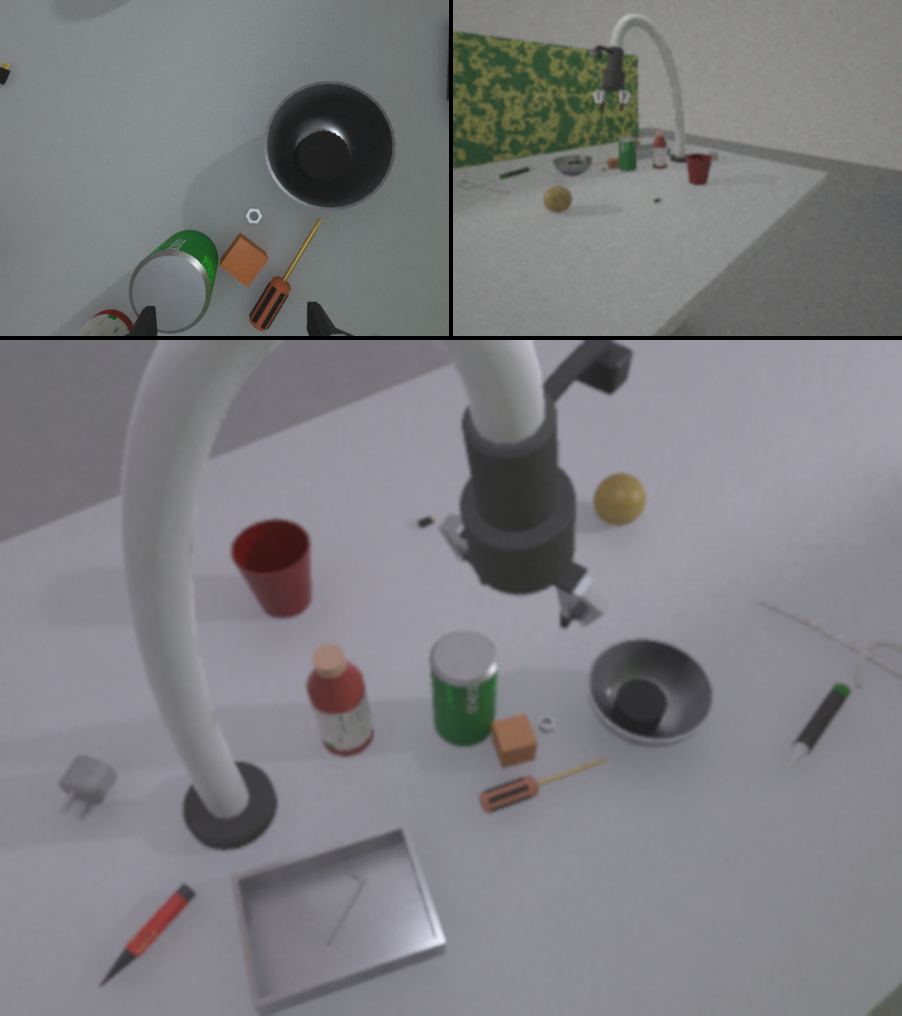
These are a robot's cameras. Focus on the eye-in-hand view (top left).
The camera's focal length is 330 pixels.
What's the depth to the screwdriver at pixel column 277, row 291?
approx. 0.353 metres
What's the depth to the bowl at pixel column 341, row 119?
approx. 0.371 metres
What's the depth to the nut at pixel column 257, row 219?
approx. 0.371 metres
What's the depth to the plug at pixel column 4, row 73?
approx. 0.390 metres
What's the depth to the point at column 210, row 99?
approx. 0.388 metres
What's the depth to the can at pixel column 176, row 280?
approx. 0.258 metres
